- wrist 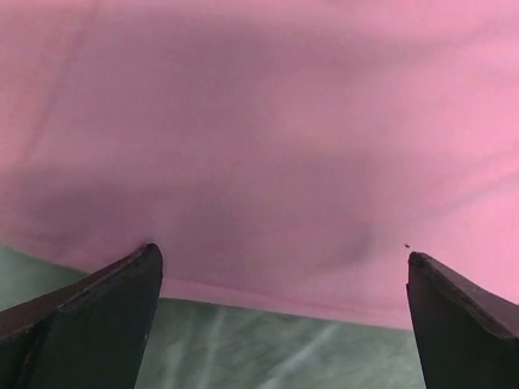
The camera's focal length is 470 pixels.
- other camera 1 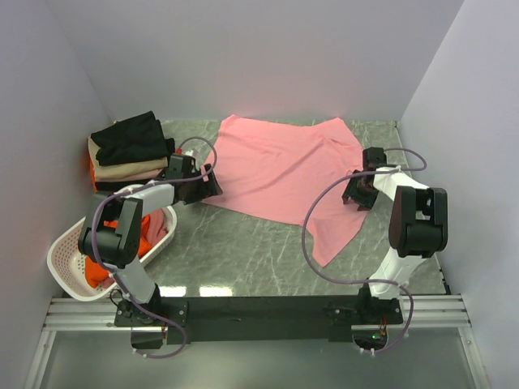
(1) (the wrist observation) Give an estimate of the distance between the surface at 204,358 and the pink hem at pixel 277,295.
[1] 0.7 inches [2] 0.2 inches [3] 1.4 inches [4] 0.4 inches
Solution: 3
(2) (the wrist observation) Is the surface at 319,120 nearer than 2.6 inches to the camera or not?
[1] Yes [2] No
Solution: 2
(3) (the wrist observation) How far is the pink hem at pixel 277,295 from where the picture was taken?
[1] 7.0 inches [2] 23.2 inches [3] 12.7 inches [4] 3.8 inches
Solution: 1
